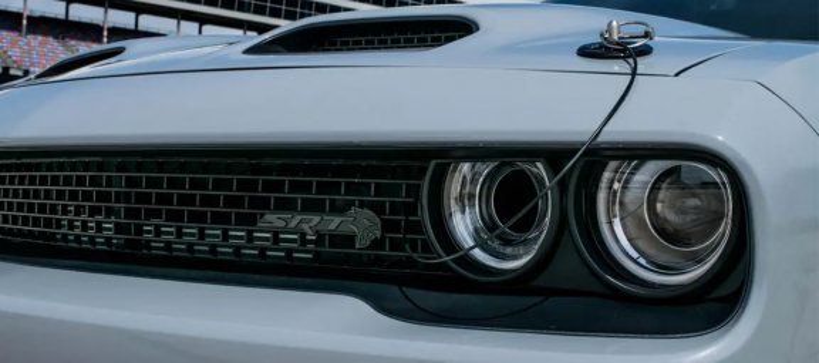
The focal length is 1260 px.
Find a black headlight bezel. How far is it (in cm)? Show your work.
Position in the image: (613, 268)
Edges: (566, 208), (745, 255)
Size in pixels = sqrt((745 - 566)^2 + (255 - 208)^2) = 185 px
Actual size ≈ 18.6 cm
Distance from the camera = focal length * actual size / size in pixels = 1260 * 18.6 / 185 = 126.7 cm
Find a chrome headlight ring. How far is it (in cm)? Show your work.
Position in the image: (654, 222)
Edges: (569, 211), (738, 232)
Size in pixels = sqrt((738 - 569)^2 + (232 - 211)^2) = 170 px
Actual size ≈ 16.9 cm
Distance from the camera = focal length * actual size / size in pixels = 1260 * 16.9 / 170 = 125.3 cm
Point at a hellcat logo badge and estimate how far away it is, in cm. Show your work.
Position in the image: (329, 224)
Edges: (259, 219), (380, 227)
Size in pixels = sqrt((380 - 259)^2 + (227 - 219)^2) = 121 px
Actual size ≈ 13.6 cm
Distance from the camera = focal length * actual size / size in pixels = 1260 * 13.6 / 121 = 141.6 cm
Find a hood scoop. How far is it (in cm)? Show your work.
Position in the image: (367, 37)
Edges: (245, 51), (475, 29)
Size in pixels = sqrt((475 - 245)^2 + (51 - 29)^2) = 231 px
Actual size ≈ 32.4 cm
Distance from the camera = focal length * actual size / size in pixels = 1260 * 32.4 / 231 = 176.7 cm
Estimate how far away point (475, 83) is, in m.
1.31
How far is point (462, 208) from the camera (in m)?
1.37
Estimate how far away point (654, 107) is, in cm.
120.0
